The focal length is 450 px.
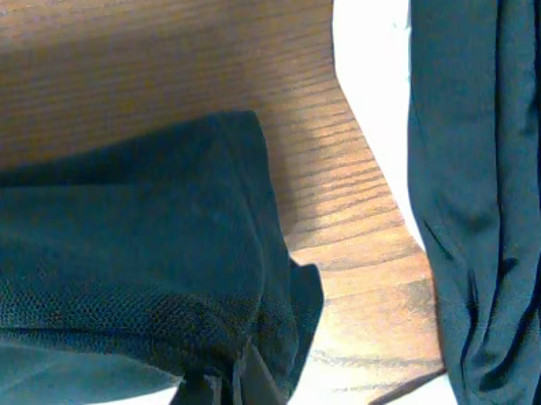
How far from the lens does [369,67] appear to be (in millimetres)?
217

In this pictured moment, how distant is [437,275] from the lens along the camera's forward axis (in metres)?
0.240

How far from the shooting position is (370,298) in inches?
9.65

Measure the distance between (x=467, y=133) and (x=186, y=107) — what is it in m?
0.136

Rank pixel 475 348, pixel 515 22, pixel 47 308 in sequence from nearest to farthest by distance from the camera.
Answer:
pixel 47 308 → pixel 515 22 → pixel 475 348

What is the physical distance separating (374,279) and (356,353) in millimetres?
44

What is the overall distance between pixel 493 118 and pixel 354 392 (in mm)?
163

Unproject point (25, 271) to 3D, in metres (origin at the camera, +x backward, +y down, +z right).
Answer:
(-0.122, 0.020, -0.071)

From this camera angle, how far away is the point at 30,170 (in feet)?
0.649

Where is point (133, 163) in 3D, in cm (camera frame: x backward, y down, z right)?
(-20.0, -1.8, -6.3)

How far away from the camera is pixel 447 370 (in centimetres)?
25.4

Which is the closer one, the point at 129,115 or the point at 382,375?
the point at 129,115

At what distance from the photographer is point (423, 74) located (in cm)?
21.6

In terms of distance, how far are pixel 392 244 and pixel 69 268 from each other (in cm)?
17.0

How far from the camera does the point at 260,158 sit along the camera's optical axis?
212 mm

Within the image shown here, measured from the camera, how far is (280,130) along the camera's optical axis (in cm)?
21.8

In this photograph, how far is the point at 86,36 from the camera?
19.3 cm

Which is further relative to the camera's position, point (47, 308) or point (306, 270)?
point (306, 270)

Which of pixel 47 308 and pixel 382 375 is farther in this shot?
pixel 382 375

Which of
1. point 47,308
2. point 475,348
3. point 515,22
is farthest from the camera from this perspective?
point 475,348

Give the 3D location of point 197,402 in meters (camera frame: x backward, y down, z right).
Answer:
(-0.066, 0.031, -0.011)

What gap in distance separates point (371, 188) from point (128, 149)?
0.123 m

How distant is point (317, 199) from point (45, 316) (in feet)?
0.477
